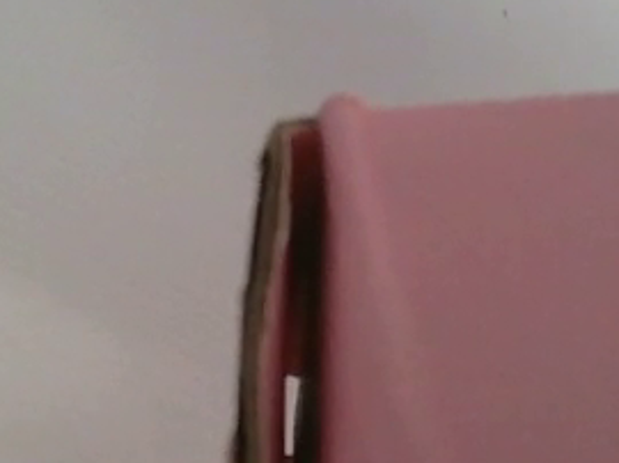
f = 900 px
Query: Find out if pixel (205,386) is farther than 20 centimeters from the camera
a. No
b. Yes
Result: b
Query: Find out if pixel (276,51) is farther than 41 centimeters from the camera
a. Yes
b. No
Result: b
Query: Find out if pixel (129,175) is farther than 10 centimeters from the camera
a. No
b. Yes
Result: b
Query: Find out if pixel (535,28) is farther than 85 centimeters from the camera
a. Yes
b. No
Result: b
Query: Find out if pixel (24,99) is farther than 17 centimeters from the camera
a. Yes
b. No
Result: a
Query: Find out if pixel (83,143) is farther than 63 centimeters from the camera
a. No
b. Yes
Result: a
